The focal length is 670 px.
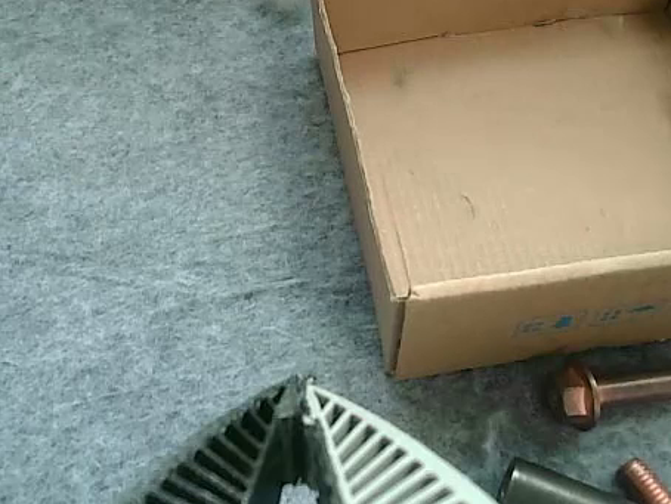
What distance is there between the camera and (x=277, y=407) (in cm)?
12.0

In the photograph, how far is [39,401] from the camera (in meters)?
0.209

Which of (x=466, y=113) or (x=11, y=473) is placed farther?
(x=466, y=113)

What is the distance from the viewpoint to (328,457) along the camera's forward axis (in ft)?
0.350

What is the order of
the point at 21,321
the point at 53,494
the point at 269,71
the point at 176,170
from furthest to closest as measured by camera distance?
the point at 269,71
the point at 176,170
the point at 21,321
the point at 53,494

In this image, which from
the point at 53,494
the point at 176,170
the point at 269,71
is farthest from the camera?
the point at 269,71

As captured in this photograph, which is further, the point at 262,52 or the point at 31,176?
the point at 262,52

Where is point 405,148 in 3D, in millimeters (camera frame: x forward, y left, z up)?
(254, -27, 39)

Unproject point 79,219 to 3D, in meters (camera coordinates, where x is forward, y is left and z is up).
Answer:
(0.247, 0.094, 0.012)

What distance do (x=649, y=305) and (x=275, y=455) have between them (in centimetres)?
12.0

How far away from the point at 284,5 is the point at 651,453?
23.3 cm

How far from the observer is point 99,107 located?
27.6 cm

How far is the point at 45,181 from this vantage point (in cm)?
25.7

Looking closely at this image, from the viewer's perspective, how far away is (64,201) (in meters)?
0.251

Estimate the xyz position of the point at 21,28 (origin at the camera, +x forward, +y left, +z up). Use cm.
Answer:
(30.4, 13.9, 9.8)

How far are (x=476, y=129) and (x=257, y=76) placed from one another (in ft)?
0.306

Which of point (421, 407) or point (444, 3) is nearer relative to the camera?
point (421, 407)

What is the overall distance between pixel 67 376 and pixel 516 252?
154 millimetres

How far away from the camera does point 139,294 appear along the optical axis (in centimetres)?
22.8

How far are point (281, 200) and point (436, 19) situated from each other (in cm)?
9.9

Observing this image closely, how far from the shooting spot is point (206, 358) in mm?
214

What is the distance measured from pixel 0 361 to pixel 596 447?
18.8 cm

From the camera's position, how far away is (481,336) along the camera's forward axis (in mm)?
183
